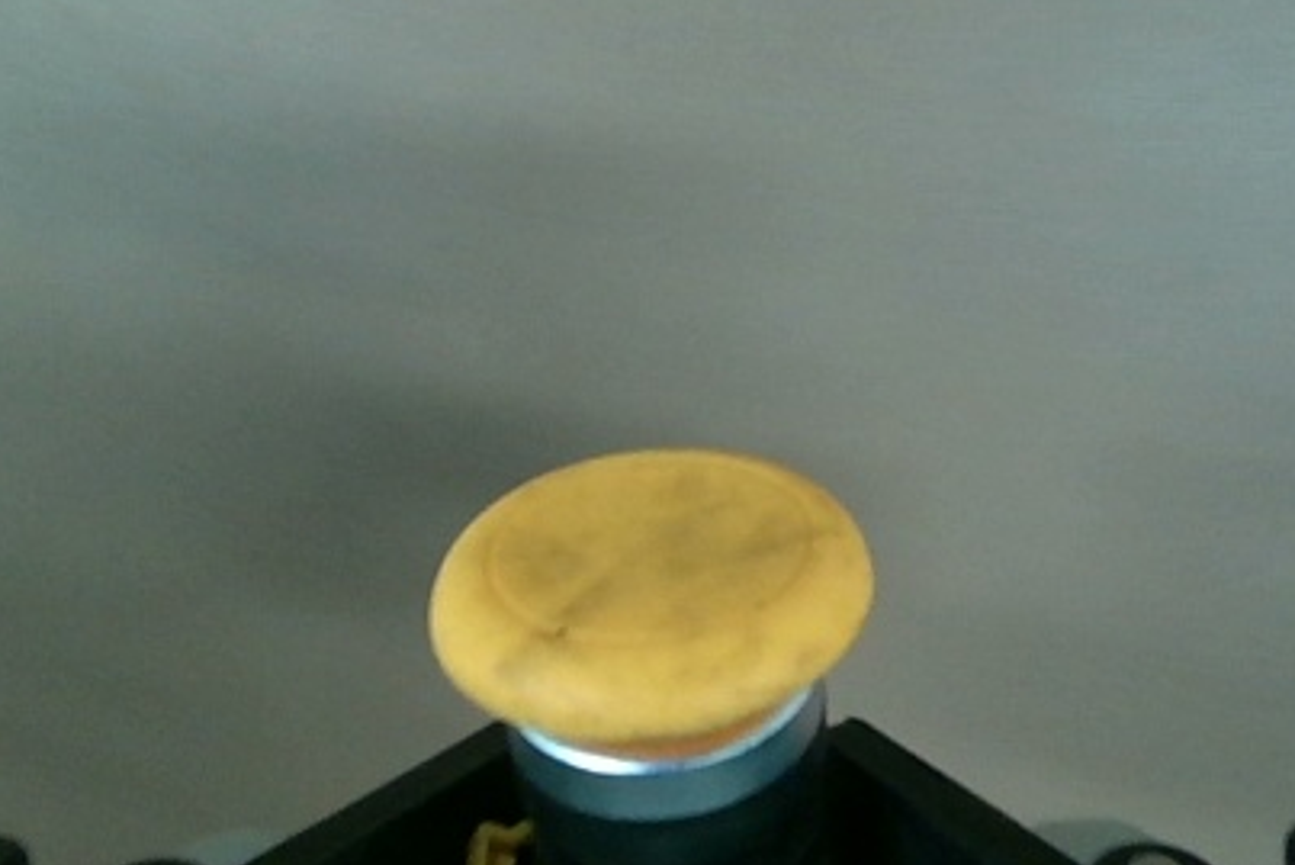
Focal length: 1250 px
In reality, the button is four centimetres wide.
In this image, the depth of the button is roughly eleven centimetres.
